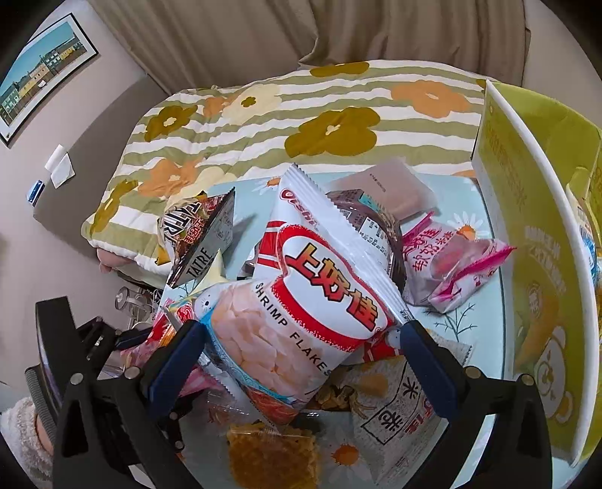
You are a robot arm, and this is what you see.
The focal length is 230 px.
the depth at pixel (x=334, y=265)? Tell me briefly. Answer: Pixel (x=334, y=265) is at a depth of 10.3 cm.
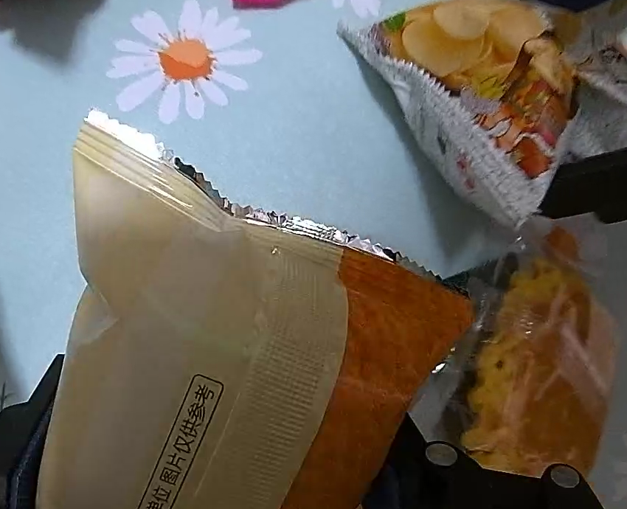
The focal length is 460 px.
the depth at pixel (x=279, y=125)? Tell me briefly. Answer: Pixel (x=279, y=125) is at a depth of 17.5 cm.
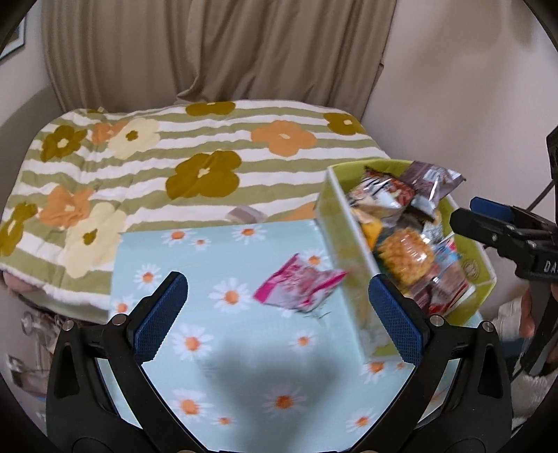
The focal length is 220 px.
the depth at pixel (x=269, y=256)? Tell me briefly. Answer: Pixel (x=269, y=256) is at a depth of 36.7 cm.
